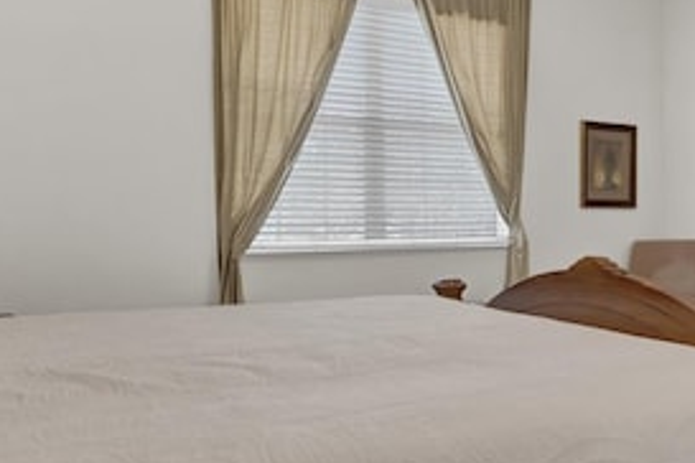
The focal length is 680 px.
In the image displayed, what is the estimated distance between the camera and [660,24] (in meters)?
4.57

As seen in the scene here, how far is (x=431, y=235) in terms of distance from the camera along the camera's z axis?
3909mm

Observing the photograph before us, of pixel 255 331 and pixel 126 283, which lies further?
pixel 126 283

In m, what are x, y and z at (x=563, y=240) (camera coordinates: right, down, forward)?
(1.42, 0.05, 4.25)

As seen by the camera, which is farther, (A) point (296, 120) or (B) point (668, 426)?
(A) point (296, 120)

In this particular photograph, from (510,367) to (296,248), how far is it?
243 cm

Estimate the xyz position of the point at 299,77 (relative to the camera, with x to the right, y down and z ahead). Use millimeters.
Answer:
(-228, -797, 3506)

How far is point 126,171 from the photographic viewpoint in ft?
10.8

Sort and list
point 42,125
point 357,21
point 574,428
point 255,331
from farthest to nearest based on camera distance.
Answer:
point 357,21 > point 42,125 > point 255,331 > point 574,428

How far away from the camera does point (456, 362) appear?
1323mm

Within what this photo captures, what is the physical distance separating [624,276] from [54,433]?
4.43 ft

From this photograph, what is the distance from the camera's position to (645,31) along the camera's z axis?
177 inches

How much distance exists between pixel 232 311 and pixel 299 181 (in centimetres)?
146

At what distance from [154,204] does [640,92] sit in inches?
129

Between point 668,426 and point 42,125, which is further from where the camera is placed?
point 42,125

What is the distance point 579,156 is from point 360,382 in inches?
139

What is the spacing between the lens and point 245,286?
3504 mm

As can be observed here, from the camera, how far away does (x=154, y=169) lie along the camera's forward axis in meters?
3.34

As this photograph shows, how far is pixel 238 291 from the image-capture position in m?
3.40

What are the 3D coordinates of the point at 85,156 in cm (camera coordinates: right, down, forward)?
(-116, -35, 324)

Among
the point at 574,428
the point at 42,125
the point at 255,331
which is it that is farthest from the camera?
the point at 42,125

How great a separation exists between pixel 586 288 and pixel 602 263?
0.28 feet

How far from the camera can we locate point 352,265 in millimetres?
3717
